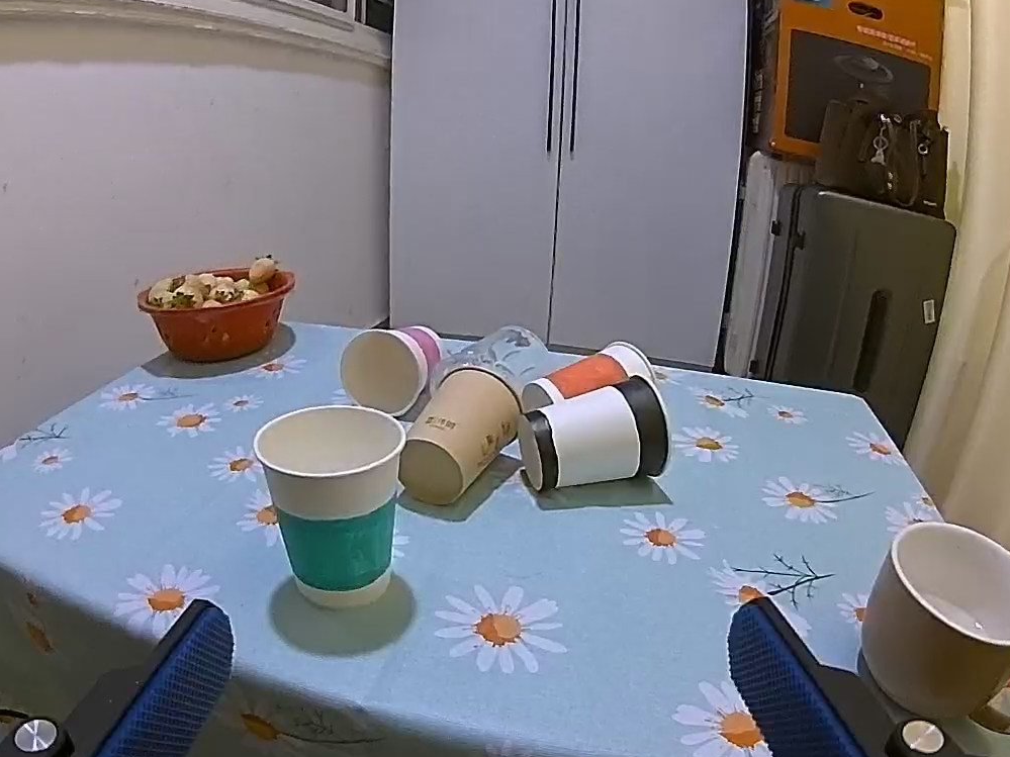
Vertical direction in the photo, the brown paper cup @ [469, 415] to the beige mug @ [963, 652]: down.
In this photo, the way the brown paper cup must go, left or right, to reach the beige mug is right.
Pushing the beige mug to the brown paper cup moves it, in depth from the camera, farther
